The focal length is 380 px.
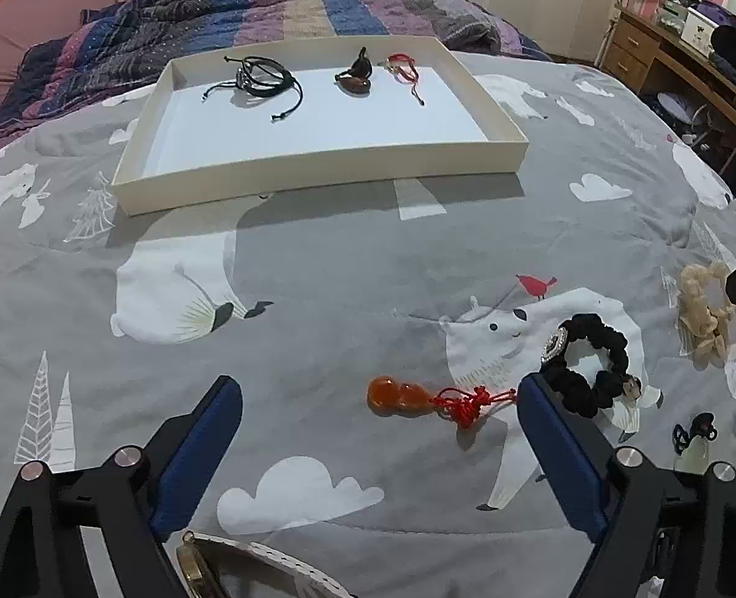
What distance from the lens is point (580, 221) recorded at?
0.902 feet

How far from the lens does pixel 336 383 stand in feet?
0.645

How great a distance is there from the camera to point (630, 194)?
30.3 cm

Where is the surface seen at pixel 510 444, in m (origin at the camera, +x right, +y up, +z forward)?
(0.075, -0.078, 0.182)

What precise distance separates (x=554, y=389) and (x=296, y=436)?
14.1cm

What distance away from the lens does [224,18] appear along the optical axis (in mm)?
1085

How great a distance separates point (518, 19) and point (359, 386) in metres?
2.855

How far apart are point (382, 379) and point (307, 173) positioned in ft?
0.507

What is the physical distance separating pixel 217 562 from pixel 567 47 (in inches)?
129.66

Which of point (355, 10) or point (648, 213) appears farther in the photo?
point (355, 10)

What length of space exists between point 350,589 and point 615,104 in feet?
2.038

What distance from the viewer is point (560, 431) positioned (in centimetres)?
7.9

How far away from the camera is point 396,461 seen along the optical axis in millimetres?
176

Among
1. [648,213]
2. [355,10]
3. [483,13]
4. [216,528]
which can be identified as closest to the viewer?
[216,528]

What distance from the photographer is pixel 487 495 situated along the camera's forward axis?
0.549ft

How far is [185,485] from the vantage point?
0.071 metres

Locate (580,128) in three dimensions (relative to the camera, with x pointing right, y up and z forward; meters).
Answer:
(0.242, 0.192, 0.353)

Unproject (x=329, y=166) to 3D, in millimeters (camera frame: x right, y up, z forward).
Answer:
(-27, 93, 257)

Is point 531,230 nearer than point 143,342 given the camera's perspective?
No

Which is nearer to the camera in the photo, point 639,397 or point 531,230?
point 639,397

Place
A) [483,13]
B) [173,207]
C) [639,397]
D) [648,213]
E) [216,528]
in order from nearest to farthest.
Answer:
1. [216,528]
2. [639,397]
3. [173,207]
4. [648,213]
5. [483,13]

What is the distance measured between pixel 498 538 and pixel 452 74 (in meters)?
0.428

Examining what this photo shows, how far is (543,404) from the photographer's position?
0.090 m
